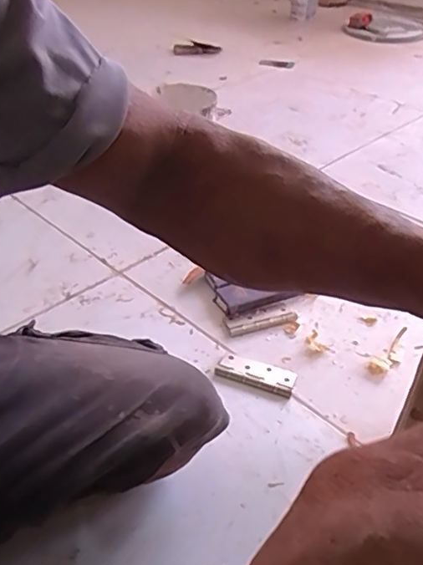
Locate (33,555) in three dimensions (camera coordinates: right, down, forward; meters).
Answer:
(-0.174, 0.267, 0.519)

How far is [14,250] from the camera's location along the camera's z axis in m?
0.96

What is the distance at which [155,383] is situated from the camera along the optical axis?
1.668 ft

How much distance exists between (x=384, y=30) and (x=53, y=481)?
2211mm

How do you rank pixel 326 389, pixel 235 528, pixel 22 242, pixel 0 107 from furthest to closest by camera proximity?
pixel 22 242
pixel 326 389
pixel 235 528
pixel 0 107

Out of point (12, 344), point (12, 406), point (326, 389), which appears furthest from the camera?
point (326, 389)

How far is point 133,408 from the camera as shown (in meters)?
0.49

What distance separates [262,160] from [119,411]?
0.27 meters

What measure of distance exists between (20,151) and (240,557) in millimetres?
439

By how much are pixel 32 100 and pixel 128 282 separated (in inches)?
24.43

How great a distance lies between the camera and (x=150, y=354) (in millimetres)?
546

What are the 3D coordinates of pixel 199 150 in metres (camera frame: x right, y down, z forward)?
(-0.007, -0.079, 0.333)

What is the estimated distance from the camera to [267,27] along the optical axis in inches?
87.17

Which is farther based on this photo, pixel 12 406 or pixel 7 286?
pixel 7 286

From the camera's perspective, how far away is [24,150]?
288 millimetres

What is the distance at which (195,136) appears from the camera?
0.34 m

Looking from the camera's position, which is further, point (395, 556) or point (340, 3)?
point (340, 3)

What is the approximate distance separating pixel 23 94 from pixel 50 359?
282 mm

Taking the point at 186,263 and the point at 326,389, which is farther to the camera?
the point at 186,263

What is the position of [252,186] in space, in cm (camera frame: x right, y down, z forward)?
(2.4, -5.6, 32.2)

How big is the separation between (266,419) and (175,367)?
0.573 feet

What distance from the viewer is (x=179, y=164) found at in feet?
1.08

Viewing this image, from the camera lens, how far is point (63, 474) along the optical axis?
45.7 centimetres
